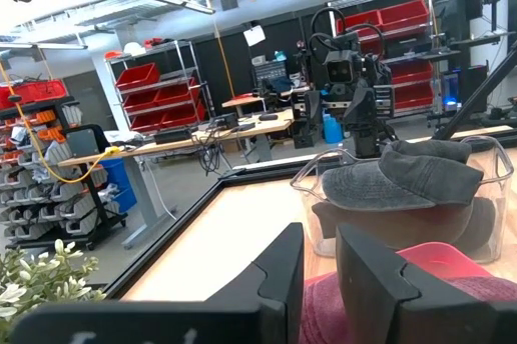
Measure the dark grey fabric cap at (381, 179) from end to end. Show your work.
True span ≈ 18.0 cm
Edges: (323, 179), (481, 179)
Span in the image = 481 − 323 = 158 px
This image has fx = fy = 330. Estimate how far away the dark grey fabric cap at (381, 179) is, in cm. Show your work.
Depth = focal length × true span / span in the image = 330 × 18.0 / 158 = 37.6 cm
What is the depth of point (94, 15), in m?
4.45
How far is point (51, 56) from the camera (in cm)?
443.7
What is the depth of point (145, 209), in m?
3.02
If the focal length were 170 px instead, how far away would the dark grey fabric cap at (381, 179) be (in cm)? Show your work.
Depth = focal length × true span / span in the image = 170 × 18.0 / 158 = 19.4 cm
